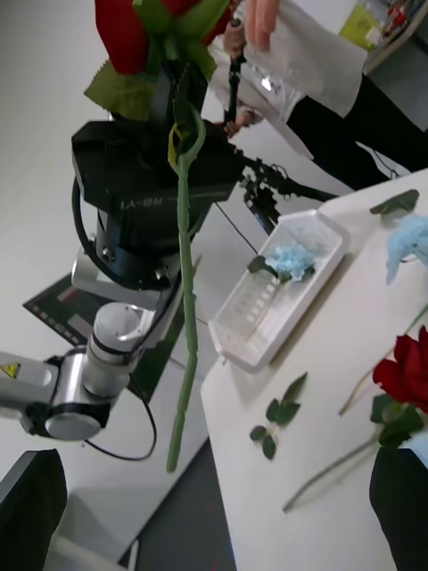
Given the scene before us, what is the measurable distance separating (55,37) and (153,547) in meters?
3.520

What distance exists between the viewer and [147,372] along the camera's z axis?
5.135 feet

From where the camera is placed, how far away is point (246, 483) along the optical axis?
58.0cm

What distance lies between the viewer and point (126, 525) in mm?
2724

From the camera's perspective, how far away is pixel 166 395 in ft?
8.513

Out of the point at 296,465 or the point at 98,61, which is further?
the point at 98,61

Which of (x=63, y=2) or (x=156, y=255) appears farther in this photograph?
(x=63, y=2)

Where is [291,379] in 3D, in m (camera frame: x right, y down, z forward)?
(0.152, 0.173, 0.653)

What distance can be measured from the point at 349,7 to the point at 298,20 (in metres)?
1.241

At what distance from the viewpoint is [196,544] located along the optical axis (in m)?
2.044

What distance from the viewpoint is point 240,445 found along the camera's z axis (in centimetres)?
67.2

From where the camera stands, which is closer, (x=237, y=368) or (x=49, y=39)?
(x=237, y=368)

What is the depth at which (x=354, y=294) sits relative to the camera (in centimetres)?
63.0

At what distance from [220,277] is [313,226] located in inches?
66.54

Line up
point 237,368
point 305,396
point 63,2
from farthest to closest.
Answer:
1. point 63,2
2. point 237,368
3. point 305,396

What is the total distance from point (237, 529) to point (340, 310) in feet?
1.299

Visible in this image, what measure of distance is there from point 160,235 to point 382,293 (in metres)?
0.430

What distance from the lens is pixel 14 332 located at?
2.423m

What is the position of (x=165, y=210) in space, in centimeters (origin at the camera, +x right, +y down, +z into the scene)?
(-3.1, -5.3, 24.4)

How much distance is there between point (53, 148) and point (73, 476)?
238.1cm

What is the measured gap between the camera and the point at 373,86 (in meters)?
1.463

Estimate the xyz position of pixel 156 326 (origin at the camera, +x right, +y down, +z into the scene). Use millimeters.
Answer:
(-58, 44, 382)

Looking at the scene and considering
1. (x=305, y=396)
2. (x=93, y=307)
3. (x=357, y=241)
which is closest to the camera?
(x=305, y=396)
